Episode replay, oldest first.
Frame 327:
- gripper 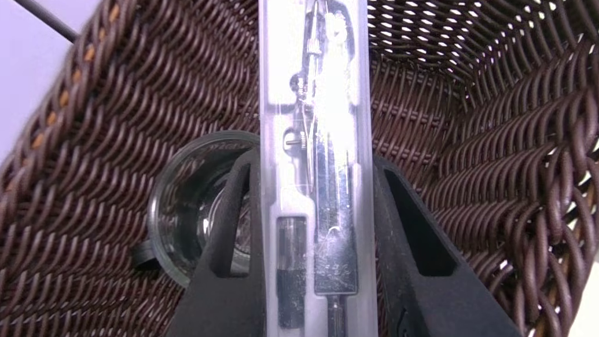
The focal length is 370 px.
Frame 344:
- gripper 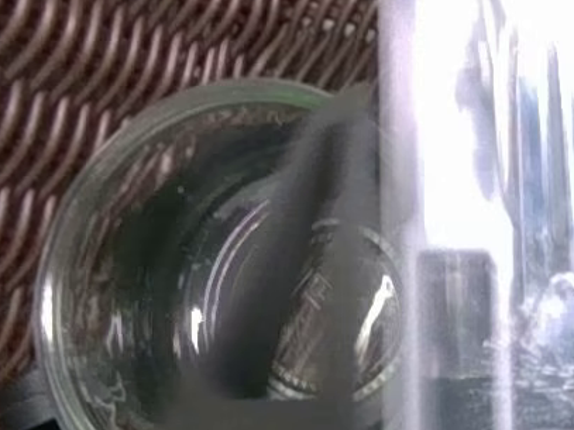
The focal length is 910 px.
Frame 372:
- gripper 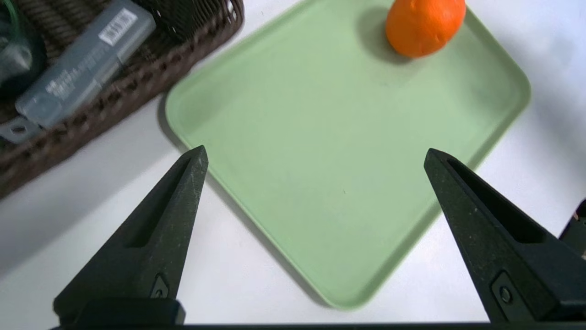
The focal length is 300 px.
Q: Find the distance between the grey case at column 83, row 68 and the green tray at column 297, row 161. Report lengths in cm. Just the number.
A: 19.7
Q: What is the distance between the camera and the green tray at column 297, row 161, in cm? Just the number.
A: 29.4
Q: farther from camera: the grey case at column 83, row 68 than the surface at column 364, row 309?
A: no
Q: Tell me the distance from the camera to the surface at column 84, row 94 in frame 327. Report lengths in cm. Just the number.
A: 15.1
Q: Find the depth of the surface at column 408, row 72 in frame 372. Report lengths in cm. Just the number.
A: 35.0
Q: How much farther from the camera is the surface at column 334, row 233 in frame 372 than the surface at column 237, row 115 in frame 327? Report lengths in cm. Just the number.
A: 4.6
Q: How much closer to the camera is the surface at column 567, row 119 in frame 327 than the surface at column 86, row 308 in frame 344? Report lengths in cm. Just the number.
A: 4.6
